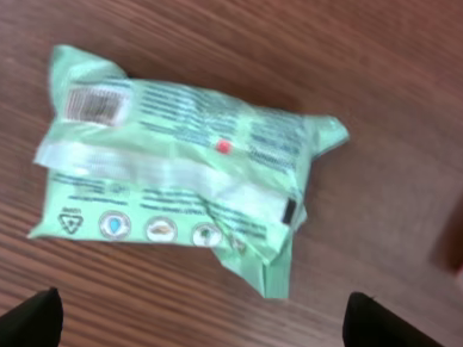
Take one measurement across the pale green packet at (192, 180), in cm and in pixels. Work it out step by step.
Physical size ≈ 11.0 cm
Opposite edges: (44, 140), (304, 210)
Size in the image = √((304 - 44)² + (210 - 140)²) = 269 px
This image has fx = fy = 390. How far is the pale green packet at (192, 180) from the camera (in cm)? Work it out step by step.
Depth = focal length × physical size / size in the image = 390 × 11.0 / 269 = 15.9 cm
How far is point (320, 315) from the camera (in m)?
0.212
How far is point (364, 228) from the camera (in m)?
0.199
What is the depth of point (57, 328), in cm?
9.3
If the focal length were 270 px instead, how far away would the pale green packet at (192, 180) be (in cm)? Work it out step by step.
Depth = focal length × physical size / size in the image = 270 × 11.0 / 269 = 11.0 cm
